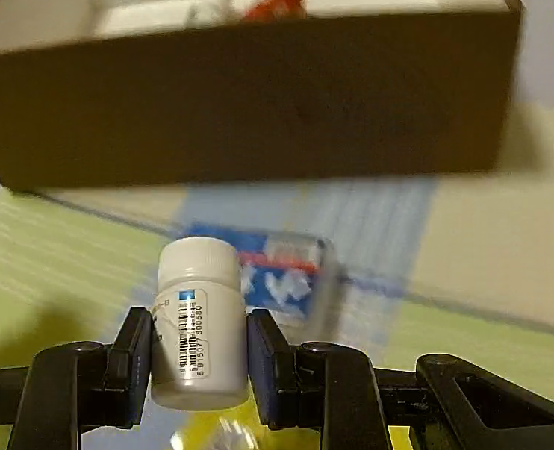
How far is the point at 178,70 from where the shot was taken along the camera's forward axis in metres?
0.279

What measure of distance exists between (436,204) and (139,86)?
0.184 m

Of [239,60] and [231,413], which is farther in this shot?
[239,60]

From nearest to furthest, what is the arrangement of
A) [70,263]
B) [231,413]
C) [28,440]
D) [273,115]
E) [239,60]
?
[28,440]
[231,413]
[239,60]
[273,115]
[70,263]

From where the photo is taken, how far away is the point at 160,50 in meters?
0.268

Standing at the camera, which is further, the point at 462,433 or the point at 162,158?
the point at 162,158

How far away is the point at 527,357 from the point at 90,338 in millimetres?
232

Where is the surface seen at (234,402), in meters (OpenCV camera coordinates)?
(-0.009, 0.042, 0.127)

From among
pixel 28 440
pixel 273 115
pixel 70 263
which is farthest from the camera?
pixel 70 263

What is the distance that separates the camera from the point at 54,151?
33.3 centimetres

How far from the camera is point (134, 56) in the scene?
272 millimetres

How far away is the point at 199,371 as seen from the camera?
4.80 inches

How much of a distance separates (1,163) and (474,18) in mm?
310

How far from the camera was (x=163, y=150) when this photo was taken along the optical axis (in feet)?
1.075

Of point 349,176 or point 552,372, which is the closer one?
point 552,372

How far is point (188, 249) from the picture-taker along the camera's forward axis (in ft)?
0.469

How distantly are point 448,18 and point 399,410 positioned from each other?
21.1 cm

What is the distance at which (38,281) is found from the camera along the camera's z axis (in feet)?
1.054

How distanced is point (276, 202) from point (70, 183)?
0.463 feet

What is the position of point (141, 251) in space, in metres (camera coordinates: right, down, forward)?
(-0.081, 0.016, 0.328)

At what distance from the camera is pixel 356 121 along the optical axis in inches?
11.90

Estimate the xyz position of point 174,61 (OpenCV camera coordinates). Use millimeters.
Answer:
(-52, -84, 274)

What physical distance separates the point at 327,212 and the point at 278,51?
0.340 ft
